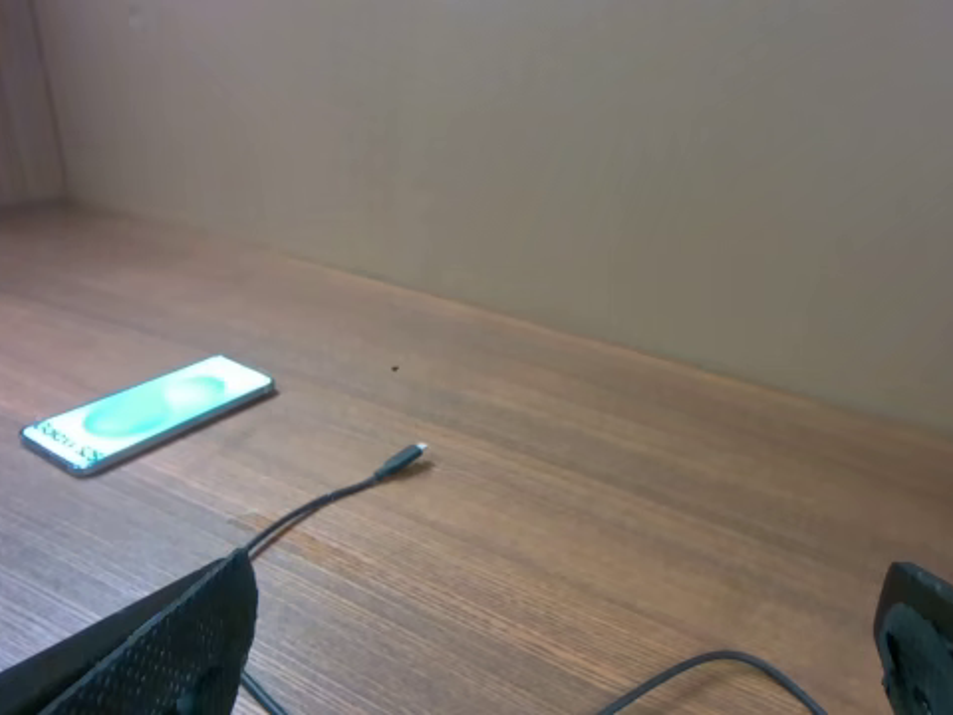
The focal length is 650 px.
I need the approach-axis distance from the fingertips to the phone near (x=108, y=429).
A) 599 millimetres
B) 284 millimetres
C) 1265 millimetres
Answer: B) 284 millimetres
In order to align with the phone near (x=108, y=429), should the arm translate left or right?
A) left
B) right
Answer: A) left
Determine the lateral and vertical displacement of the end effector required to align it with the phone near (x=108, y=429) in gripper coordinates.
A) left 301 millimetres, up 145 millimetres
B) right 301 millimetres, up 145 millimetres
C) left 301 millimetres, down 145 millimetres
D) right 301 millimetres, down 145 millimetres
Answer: C) left 301 millimetres, down 145 millimetres
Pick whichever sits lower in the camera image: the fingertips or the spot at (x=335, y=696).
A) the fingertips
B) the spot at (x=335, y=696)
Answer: B) the spot at (x=335, y=696)
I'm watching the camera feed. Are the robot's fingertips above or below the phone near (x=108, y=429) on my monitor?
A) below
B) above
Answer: A) below
